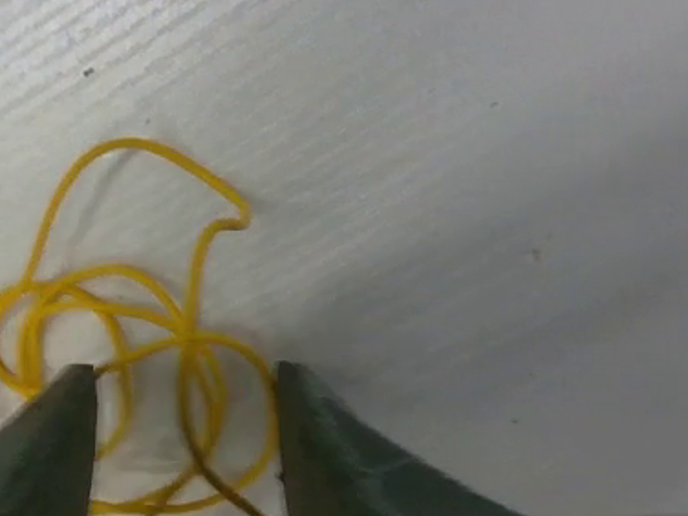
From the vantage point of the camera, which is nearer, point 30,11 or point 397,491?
point 397,491

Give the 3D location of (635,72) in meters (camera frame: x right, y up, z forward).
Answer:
(0.046, 0.030, 0.141)

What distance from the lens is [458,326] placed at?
15.0cm

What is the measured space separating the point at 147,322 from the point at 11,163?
4.1 cm

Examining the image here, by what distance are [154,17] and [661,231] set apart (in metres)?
0.095

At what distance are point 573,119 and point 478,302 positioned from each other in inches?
1.37

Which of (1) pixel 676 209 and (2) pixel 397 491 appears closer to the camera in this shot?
(2) pixel 397 491

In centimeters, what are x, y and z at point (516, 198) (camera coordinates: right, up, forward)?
(2.9, 1.0, 14.6)

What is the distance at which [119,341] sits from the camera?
151 mm

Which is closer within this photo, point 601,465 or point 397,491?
point 397,491

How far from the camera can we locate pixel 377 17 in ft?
0.458

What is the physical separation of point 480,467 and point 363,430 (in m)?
0.057

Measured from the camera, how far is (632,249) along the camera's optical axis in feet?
0.483

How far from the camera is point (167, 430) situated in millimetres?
155

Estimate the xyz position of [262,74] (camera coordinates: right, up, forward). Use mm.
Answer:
(-15, 33, 141)

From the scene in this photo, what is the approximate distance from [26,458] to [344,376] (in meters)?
0.073

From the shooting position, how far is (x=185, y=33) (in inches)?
5.51

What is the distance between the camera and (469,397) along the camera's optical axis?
0.153m

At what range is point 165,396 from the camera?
154 mm

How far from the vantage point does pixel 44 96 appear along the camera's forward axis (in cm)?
14.2

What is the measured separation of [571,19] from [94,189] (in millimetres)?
88
